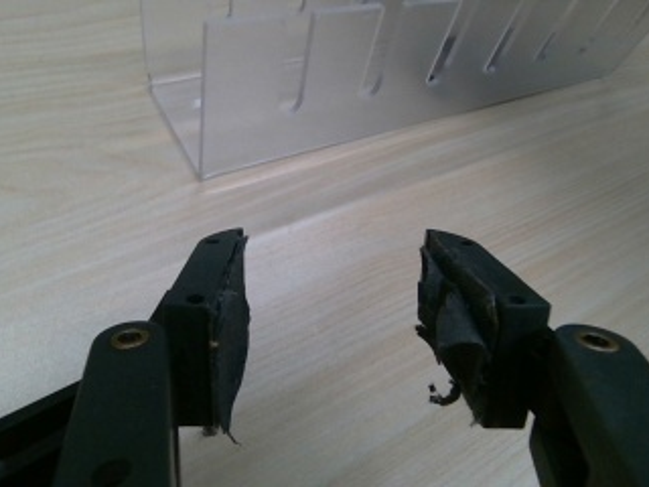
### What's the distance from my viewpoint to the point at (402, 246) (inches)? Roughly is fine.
Maybe 7 in.

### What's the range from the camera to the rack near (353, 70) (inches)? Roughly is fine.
About 7 in from the camera.

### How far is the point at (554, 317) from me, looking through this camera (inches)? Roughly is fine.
Looks like 7 in.

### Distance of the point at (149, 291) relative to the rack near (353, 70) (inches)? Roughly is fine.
Best guess: 4 in.

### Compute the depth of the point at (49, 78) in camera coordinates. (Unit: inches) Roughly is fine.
It's about 8 in away.

